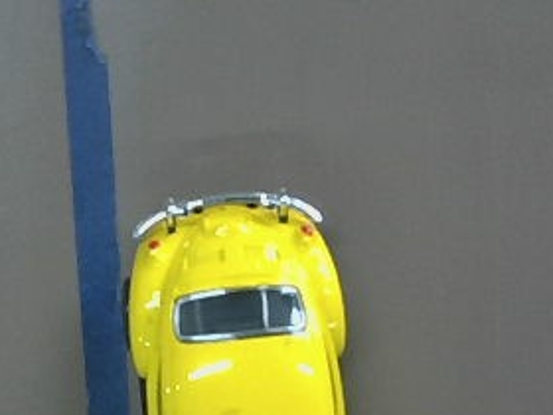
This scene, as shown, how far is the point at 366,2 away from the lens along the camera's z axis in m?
0.21

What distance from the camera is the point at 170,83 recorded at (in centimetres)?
21.2

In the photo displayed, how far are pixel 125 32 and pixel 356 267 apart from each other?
0.247 ft

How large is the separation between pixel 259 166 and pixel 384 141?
0.03m

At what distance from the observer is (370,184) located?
0.708ft

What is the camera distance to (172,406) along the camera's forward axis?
0.18 m

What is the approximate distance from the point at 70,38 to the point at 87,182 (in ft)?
0.11

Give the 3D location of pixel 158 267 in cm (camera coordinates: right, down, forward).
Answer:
(-2.5, 1.3, 19.4)

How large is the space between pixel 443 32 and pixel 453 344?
0.07m

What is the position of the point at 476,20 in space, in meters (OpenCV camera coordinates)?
(0.044, -0.041, 0.216)

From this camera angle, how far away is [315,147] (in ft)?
0.70

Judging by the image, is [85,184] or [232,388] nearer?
[232,388]

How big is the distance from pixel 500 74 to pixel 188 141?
2.83 inches

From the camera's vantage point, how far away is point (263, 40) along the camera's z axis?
0.698 feet

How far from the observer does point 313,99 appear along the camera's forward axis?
0.703 ft

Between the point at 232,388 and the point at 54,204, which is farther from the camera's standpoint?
the point at 54,204

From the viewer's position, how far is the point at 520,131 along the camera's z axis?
8.57 inches

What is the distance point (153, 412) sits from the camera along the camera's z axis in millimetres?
191

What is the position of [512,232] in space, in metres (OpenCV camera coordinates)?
(0.054, 0.006, 0.218)

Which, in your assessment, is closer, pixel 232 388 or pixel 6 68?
pixel 232 388

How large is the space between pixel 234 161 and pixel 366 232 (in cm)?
3.5
